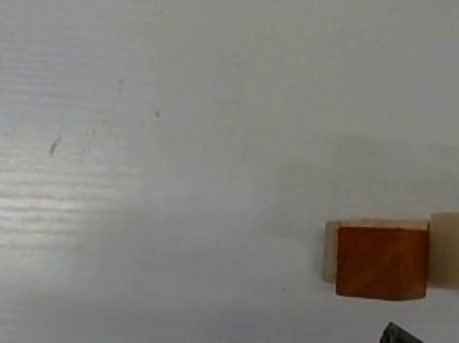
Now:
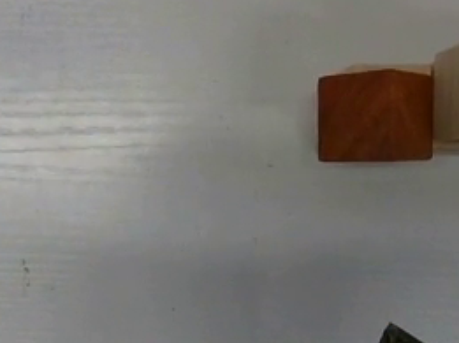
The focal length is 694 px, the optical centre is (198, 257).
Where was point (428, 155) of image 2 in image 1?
[423, 294]
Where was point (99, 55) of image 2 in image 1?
[146, 187]
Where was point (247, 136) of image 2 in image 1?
[266, 263]
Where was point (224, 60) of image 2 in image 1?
[251, 198]
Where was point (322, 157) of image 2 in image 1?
[339, 291]
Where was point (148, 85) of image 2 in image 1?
[186, 215]
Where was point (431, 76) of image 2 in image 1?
[427, 231]
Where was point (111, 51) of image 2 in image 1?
[157, 185]
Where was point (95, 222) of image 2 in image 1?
[132, 329]
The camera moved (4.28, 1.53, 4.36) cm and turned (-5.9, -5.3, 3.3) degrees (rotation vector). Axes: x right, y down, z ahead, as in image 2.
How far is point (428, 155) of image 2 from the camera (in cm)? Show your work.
Match in image 1: (423, 294)
Lens distortion: small
Corrected for the turn = (423, 294) rotated by (5.9, 5.3, -3.3) degrees = (496, 207)
Shift in x = 496 - 428 = 68 px
Pixels from centre = 496 - 198 = 298 px
Depth = (focal length × move right - pixels from centre × move ahead) / shift = (694 × 4.28 - 298 × 4.36) / 68 = (2970.32 - 1299.28) / 68 = 1671.04 / 68 = 24.6 cm
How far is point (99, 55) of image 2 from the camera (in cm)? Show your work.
Match in image 1: (146, 187)
Lens distortion: small
Corrected for the turn = (146, 187) rotated by (5.9, 5.3, -3.3) degrees = (204, 115)
Shift in x = 204 - 99 = 105 px
Pixels from centre = 204 - 198 = 6 px
Depth = (focal length × move right - pixels from centre × move ahead) / shift = (694 × 4.28 - 6 × 4.36) / 105 = (2970.32 - 26.16) / 105 = 2944.16 / 105 = 28.0 cm
